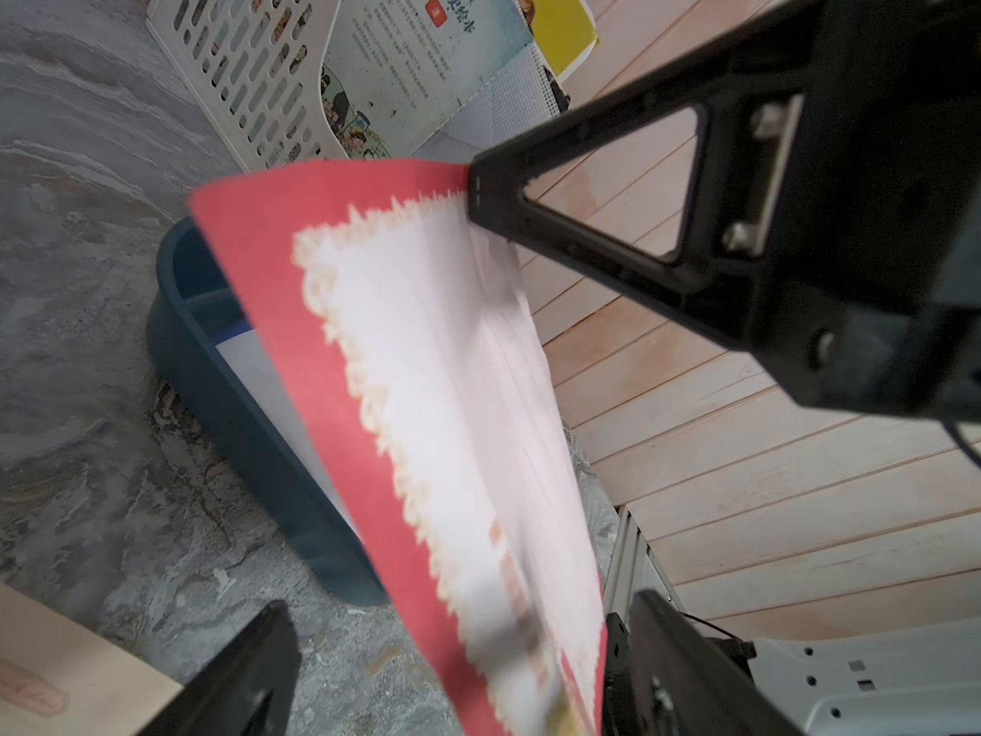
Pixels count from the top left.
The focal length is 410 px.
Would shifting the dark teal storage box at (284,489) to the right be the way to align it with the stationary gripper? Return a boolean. true
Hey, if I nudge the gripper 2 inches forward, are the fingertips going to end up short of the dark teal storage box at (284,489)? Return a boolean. true
